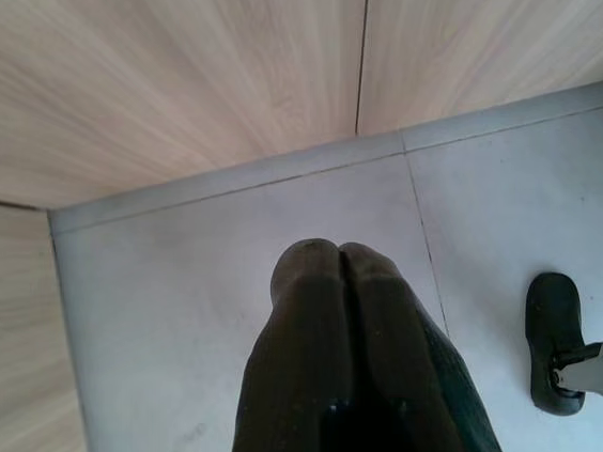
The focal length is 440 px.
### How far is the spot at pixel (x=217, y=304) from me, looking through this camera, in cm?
68.4 centimeters

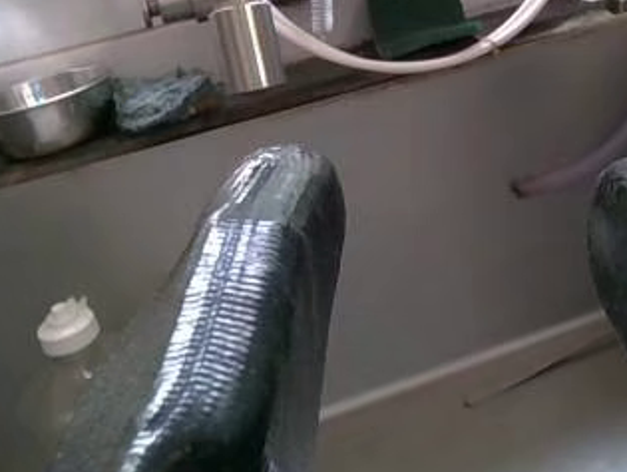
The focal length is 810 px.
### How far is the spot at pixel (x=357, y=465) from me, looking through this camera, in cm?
54.7 centimeters

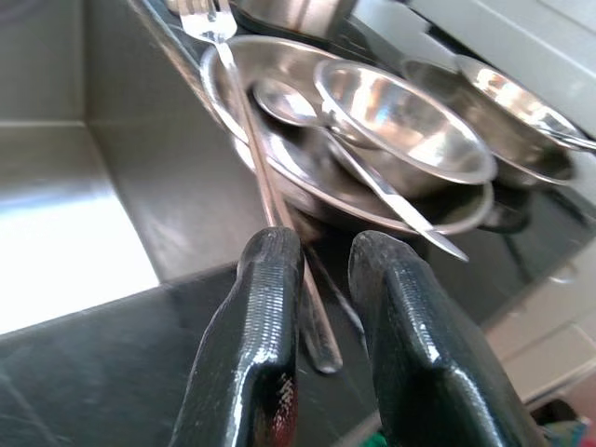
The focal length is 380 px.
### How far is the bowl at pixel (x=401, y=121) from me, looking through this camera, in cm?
26.9 centimeters

